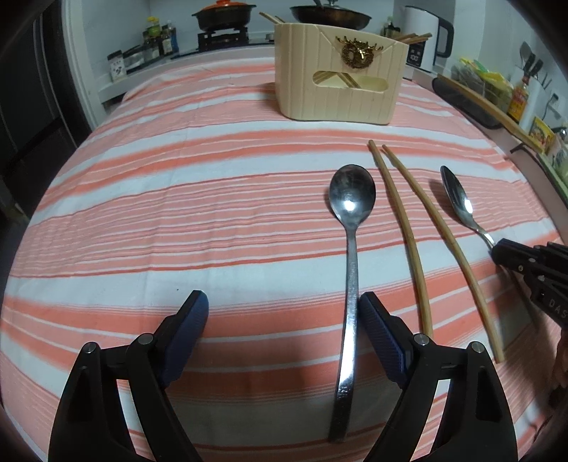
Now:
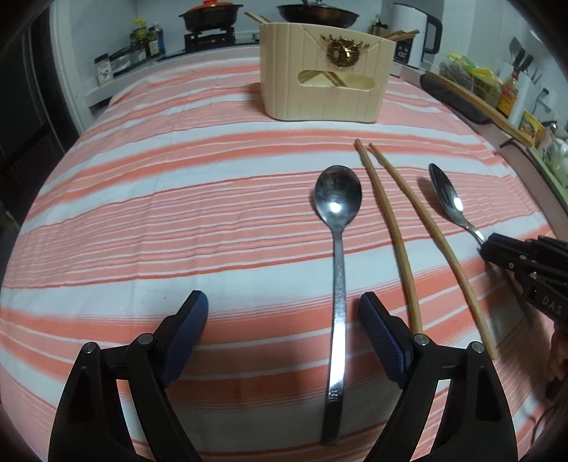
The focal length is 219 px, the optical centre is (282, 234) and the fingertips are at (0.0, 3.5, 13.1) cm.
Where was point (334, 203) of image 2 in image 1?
[348, 202]
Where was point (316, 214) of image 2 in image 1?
[331, 212]
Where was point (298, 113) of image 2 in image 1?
[313, 113]
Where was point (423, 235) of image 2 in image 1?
[435, 236]
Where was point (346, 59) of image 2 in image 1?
[360, 61]
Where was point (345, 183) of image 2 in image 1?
[360, 181]
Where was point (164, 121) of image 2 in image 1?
[178, 118]
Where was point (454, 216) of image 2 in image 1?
[464, 219]
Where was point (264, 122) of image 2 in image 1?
[279, 121]
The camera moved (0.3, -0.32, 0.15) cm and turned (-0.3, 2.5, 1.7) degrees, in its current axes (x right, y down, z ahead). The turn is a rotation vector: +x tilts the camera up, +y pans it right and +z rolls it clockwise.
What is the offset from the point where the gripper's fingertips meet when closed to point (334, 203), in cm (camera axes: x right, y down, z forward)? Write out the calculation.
In image 1: (348, 202)
Lens distortion: small
Without the rotation = (348, 202) rotated by (0.3, -2.5, -1.7) degrees = (337, 199)
Disparity in y = 199 - 203 = -4 px, too small to triangulate
Depth ≈ 13.6 cm
Right of the camera = (x - centre x) · depth / focal length = (334 - 282) · 13.6 / 219 = 3.2 cm
Down from the camera = (y - centre y) · depth / focal length = (203 - 234) · 13.6 / 219 = -1.9 cm
From the fingertips = (right, down, depth) - fingertips = (3.2, -1.9, 13.6) - (0.0, 3.5, 13.1) = (3.2, -5.4, 0.5) cm
If I closed now, would that point be between the fingertips? no
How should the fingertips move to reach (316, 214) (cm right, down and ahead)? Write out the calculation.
In image 1: (331, 212)
Lens distortion: small
Without the rotation = (331, 212) rotated by (0.3, -2.5, -1.7) degrees = (320, 210)
Disparity in x = 320 - 316 = 4 px, too small to triangulate
Depth ≈ 14.6 cm
Right of the camera = (x - centre x) · depth / focal length = (316 - 282) · 14.6 / 219 = 2.3 cm
Down from the camera = (y - centre y) · depth / focal length = (214 - 234) · 14.6 / 219 = -1.3 cm
From the fingertips = (right, down, depth) - fingertips = (2.3, -1.3, 14.6) - (0.0, 3.5, 13.1) = (2.3, -4.8, 1.5) cm
If I closed now, would that point be between the fingertips? no
